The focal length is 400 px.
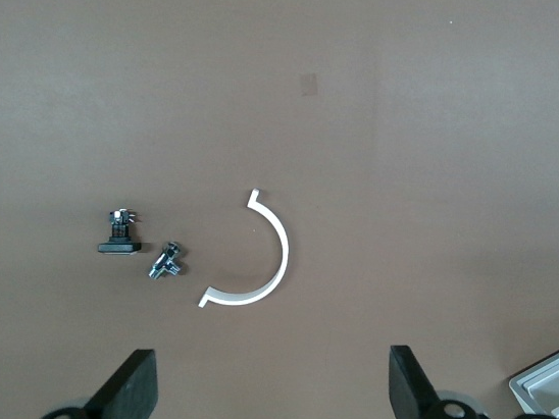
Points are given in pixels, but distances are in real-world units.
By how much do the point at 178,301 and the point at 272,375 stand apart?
7.54 inches

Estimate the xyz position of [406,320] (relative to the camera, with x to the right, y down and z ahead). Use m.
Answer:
(0.199, 0.174, 0.608)

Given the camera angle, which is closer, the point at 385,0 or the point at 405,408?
the point at 405,408

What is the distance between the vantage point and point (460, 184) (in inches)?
22.35

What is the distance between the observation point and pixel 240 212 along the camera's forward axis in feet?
1.918

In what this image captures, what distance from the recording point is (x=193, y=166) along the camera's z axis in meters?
0.575

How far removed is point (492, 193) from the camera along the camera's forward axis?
22.39 inches

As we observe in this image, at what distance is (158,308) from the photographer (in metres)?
0.615

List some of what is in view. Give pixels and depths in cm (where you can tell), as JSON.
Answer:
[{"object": "small metal fitting", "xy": [166, 260], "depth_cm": 58.6}, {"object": "white half ring", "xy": [285, 255]}]

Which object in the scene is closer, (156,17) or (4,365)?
(156,17)

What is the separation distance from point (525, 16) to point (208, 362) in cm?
68.8

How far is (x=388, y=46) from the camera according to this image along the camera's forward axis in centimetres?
53.6

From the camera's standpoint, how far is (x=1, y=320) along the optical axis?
0.623m

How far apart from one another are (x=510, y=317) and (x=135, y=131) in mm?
635

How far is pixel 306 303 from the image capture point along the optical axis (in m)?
0.607

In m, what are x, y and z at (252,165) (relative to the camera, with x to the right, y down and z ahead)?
(-0.038, -0.063, 0.572)

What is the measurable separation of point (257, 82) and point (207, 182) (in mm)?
160

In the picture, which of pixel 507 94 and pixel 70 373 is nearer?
pixel 507 94
